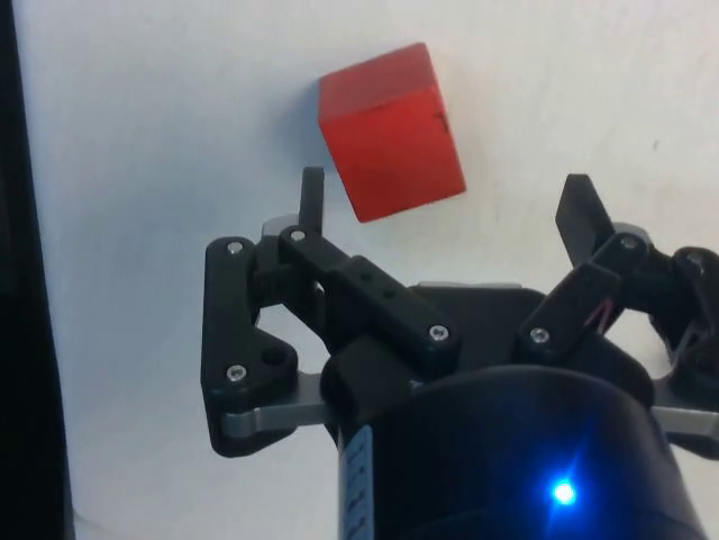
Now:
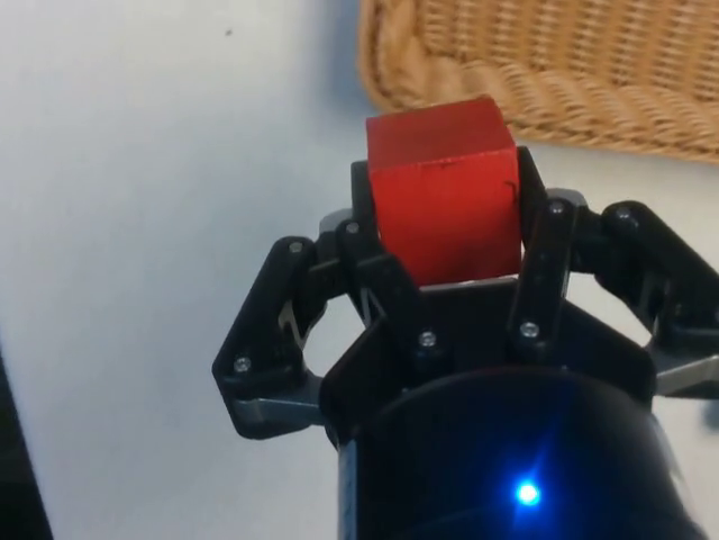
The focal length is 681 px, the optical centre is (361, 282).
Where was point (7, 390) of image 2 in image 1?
[29, 178]
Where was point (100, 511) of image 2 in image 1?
[131, 357]
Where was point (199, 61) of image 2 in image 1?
out of view
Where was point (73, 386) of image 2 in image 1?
[127, 189]
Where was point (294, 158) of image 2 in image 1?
out of view
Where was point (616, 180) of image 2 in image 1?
out of view
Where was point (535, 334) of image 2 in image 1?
moved
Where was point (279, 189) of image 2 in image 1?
out of view
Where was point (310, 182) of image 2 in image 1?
out of view
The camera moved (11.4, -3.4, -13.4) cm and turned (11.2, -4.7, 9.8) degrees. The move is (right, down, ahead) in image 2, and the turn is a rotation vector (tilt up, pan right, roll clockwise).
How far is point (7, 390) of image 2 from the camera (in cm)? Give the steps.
Match in image 1: (29, 178)
Lens distortion: small
Corrected for the turn = (29, 178) rotated by (-11.2, 4.7, -9.8) degrees = (95, 364)
Parallax in x = 95 − 7 = 88 px
Pixels from centre = 95 − 361 = -266 px
Depth = (focal length × move right − pixels from centre × move ahead) ÷ parallax = (681 × 11.4 − (-266) × (-13.4)) ÷ 88 = (7763.4 − 3564.4) ÷ 88 = 4199 ÷ 88 = 47.7 cm
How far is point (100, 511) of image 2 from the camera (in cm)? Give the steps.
Match in image 1: (131, 357)
Lens distortion: small
Corrected for the turn = (131, 357) rotated by (-11.2, 4.7, -9.8) degrees = (210, 527)
Parallax in x = 210 − 100 = 110 px
Pixels from centre = 210 − 361 = -151 px
Depth = (focal length × move right − pixels from centre × move ahead) ÷ parallax = (681 × 11.4 − (-151) × (-13.4)) ÷ 110 = (7763.4 − 2023.4) ÷ 110 = 5740 ÷ 110 = 52.2 cm
